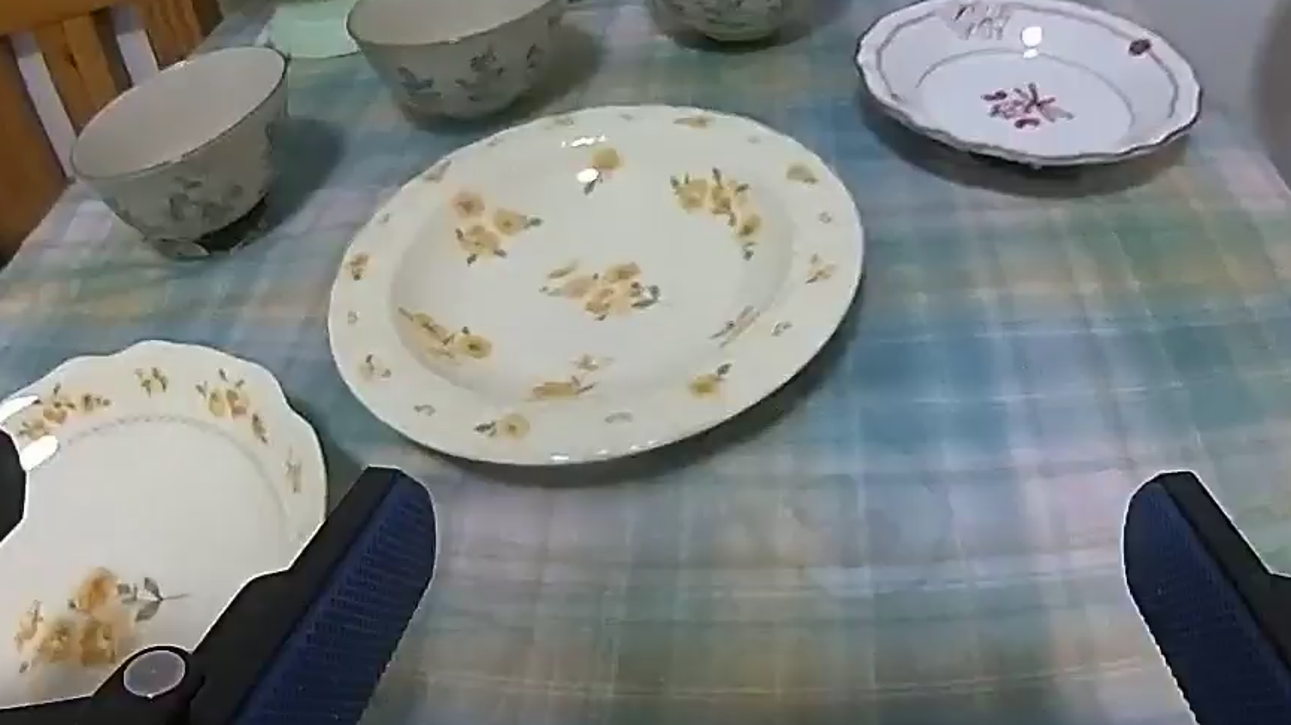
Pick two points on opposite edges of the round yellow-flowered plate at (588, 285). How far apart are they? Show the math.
Actual size ≈ 20.4 cm
Edges: (330, 334), (861, 234)
Size in the image = √((861 − 330)² + (334 − 234)²) = 540 px
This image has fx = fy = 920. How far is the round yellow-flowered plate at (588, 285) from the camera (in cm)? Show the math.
Distance from the camera = focal length × actual size ÷ size in the image = 920 × 20.4 ÷ 540 = 34.8 cm
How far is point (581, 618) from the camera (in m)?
0.256
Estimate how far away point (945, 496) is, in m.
0.287
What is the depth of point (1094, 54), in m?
0.490
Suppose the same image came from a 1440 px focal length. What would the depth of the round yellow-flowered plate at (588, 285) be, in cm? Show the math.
Distance from the camera = focal length × actual size ÷ size in the image = 1440 × 20.4 ÷ 540 = 54.4 cm
